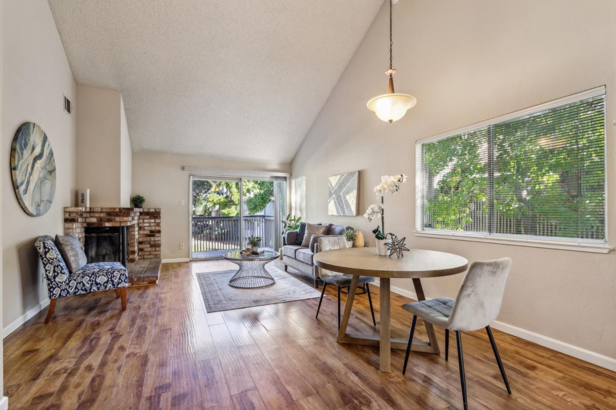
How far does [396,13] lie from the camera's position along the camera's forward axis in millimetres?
3887

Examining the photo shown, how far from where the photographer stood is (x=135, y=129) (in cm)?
558

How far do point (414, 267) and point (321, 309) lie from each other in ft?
5.38

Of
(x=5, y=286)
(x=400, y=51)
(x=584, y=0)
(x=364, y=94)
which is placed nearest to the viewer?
(x=584, y=0)

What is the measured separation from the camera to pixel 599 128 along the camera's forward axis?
2.18m

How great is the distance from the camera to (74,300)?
144 inches

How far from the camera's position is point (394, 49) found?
3.96 m

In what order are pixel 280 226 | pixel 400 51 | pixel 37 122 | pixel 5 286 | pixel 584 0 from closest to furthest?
pixel 584 0
pixel 5 286
pixel 37 122
pixel 400 51
pixel 280 226

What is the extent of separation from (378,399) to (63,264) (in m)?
3.19

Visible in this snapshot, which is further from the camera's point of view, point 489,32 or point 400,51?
point 400,51

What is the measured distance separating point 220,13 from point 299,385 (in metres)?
4.23

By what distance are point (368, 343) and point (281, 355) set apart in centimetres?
72

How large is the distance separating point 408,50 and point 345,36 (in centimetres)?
121

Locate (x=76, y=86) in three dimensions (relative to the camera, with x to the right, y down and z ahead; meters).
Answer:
(-3.37, -1.73, 4.41)

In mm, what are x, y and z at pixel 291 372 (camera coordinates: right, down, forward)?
(-113, 1151, 2082)

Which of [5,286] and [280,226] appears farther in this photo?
[280,226]

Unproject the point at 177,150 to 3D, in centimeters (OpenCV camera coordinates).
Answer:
(-275, -116, 639)

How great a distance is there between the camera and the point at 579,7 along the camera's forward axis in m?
2.23

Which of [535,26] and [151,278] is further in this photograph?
[151,278]

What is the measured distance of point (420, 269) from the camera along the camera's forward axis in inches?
78.3

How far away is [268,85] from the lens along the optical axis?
5.14 meters

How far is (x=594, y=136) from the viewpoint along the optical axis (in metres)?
2.21

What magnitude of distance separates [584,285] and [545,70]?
5.55 ft
